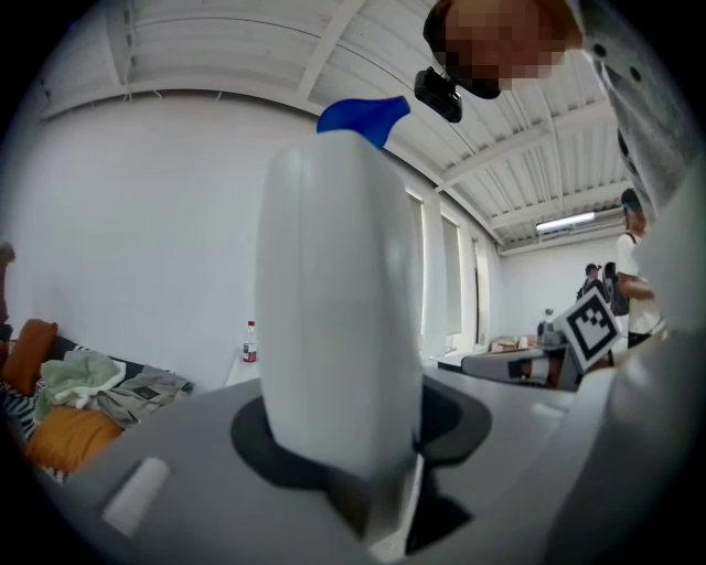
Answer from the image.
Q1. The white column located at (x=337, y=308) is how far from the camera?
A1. It's about 0.05m away.

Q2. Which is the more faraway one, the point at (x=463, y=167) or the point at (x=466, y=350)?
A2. The point at (x=466, y=350), it's more distant.

